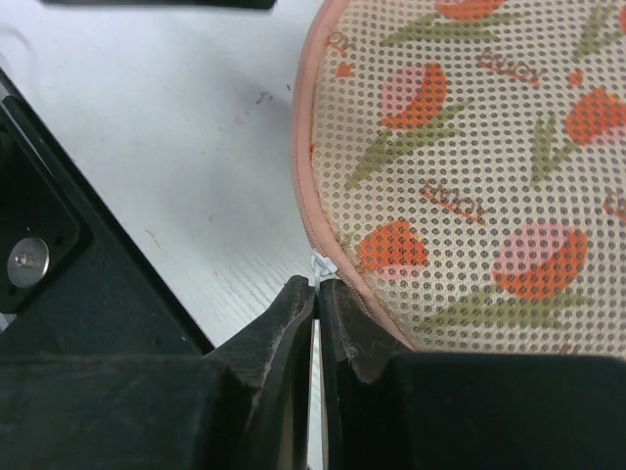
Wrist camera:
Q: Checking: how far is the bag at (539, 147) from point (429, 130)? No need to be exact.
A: ~4 cm
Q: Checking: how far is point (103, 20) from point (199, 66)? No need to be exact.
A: ~9 cm
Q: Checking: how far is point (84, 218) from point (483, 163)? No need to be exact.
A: ~22 cm
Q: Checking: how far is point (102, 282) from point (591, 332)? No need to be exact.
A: ~23 cm
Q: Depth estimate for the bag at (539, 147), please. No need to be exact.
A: ~13 cm
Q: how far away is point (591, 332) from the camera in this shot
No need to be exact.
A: ~12 cm
